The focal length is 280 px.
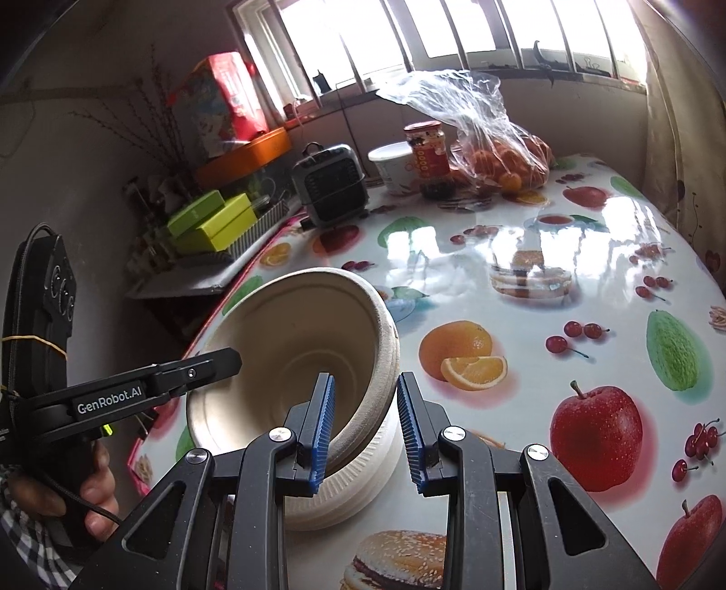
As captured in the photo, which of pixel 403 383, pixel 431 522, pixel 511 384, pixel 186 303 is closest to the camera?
pixel 403 383

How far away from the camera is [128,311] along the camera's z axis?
840 millimetres

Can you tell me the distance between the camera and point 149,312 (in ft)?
3.055

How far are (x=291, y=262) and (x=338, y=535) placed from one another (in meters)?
0.396

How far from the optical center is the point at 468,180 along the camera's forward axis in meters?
0.430

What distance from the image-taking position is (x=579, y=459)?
4.93 inches

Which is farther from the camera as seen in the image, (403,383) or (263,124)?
(263,124)

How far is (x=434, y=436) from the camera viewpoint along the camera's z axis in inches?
3.07

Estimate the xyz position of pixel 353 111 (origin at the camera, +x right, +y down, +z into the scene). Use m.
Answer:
(-0.024, -0.536, 0.624)

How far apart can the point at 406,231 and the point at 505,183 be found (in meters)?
0.195

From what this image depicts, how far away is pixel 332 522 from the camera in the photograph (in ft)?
0.475

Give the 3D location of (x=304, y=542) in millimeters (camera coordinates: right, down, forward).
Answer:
(-42, 169, 146)

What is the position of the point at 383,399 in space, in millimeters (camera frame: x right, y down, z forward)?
(8, 35, 105)

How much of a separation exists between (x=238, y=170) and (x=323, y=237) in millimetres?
397

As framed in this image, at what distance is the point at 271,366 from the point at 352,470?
90 millimetres

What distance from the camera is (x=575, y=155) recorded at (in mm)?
426

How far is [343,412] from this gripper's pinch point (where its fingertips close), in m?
0.042

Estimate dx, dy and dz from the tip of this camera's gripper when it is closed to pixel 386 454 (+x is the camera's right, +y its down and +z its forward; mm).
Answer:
(15, 60, 37)

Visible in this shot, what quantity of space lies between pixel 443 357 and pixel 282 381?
0.436 ft

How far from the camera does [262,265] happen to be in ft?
1.566

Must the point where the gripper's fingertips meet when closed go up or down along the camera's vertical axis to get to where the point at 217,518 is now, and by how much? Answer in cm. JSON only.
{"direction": "down", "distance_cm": 2.1}

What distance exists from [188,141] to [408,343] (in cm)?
99.4

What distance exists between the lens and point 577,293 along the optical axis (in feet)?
0.718

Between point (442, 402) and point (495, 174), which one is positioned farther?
point (495, 174)

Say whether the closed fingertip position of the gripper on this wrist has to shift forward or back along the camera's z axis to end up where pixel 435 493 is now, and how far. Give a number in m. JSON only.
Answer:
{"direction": "back", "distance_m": 0.064}

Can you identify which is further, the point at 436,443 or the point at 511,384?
the point at 511,384

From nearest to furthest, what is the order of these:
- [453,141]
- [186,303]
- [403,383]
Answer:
[403,383] < [453,141] < [186,303]
